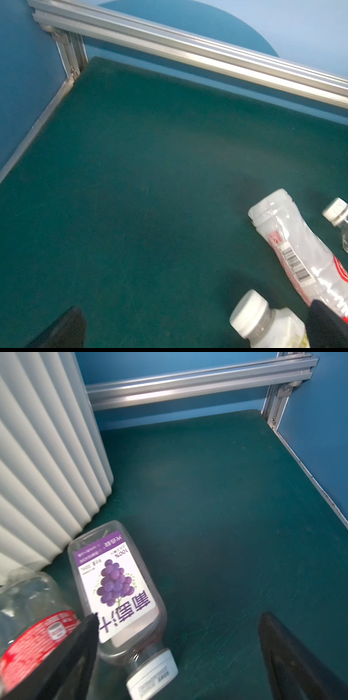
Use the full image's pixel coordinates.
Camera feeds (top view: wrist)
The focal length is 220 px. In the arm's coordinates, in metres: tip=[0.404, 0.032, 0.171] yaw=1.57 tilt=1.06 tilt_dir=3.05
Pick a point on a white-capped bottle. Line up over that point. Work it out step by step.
White-capped bottle: at (267, 331)
Spot straight below the gripper: (166, 325)
Offset right in the picture ≈ 0.087 m
Offset up in the picture ≈ -0.007 m
Picture right, in the arm's axes = (cos(yaw), sin(yaw)) = (cos(1.57), sin(1.57)) = (0.001, 1.000)
Picture up, in the arm's axes = (-sin(yaw), cos(yaw)) = (-1.000, 0.001)
Move = offset right × picture right + offset up × picture up = 0.087 × (0.001, 1.000) + (-0.007) × (-1.000, 0.001) = (0.007, 0.087) m
Goal = tip + move = (0.404, 0.032) + (0.007, 0.087) = (0.411, 0.119) m
Distance to move = √(0.007² + 0.087²) = 0.087 m
Lined up before moving (within 0.02 m)? 0.087 ≥ 0.02, so no
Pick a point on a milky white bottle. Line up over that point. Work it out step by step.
Milky white bottle: at (309, 258)
Spot straight below the gripper: (166, 325)
Offset right in the picture ≈ 0.142 m
Offset up in the picture ≈ 0.052 m
Picture right, in the arm's axes = (cos(yaw), sin(yaw)) = (cos(1.57), sin(1.57)) = (0.001, 1.000)
Picture up, in the arm's axes = (-sin(yaw), cos(yaw)) = (-1.000, 0.001)
Move = offset right × picture right + offset up × picture up = 0.142 × (0.001, 1.000) + 0.052 × (-1.000, 0.001) = (-0.052, 0.142) m
Goal = tip + move = (0.404, 0.032) + (-0.052, 0.142) = (0.352, 0.174) m
Distance to move = √((-0.052)² + 0.142²) = 0.151 m
Lined up before moving (within 0.02 m)? 0.151 ≥ 0.02, so no
